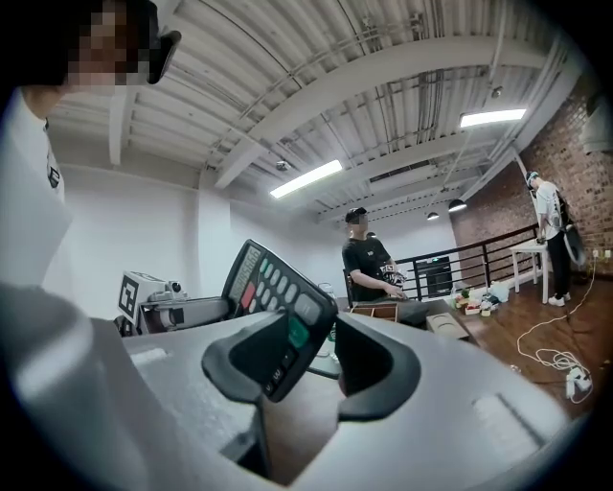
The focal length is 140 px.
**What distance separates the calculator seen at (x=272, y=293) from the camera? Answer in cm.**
12.2cm.

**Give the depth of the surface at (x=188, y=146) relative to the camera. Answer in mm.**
1442mm.

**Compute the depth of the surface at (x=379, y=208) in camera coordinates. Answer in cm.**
528.2cm.

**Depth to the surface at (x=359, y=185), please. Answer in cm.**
352.9cm.

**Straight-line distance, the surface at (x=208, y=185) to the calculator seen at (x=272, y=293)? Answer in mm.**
2600mm.

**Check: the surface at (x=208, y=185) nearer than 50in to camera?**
No.

